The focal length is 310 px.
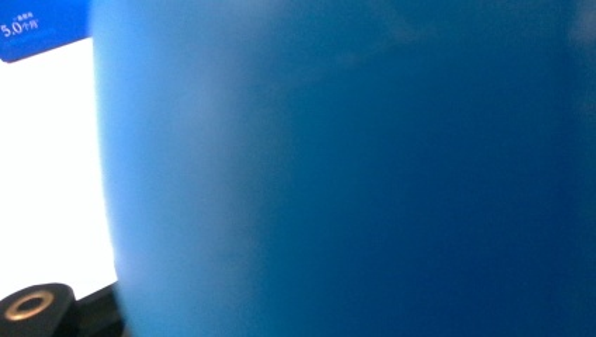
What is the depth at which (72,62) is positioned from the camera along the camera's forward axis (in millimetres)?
330

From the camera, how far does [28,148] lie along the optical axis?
0.257 meters

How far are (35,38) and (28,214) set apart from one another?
228 mm

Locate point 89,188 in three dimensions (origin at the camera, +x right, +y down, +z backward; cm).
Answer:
(-15.8, 1.6, -23.0)

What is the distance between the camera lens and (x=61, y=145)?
258 mm

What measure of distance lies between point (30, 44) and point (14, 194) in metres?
0.202

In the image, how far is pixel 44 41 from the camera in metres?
0.337

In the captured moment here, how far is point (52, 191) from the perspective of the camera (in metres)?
0.230

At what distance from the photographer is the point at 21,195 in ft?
0.749

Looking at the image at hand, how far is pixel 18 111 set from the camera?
285mm

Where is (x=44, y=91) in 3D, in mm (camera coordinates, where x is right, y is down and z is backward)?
(-252, -76, -301)

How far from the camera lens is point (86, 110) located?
0.931 feet

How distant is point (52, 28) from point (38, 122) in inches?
5.23

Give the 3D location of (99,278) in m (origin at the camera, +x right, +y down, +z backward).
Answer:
(-0.124, 0.069, -0.190)

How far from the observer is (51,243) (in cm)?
20.5

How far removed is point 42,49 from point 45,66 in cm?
3.2

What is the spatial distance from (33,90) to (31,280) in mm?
211

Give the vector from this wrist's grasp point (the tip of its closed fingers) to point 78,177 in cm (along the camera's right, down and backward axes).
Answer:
(-18.0, 0.1, -12.5)

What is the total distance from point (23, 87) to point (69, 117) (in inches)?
3.17
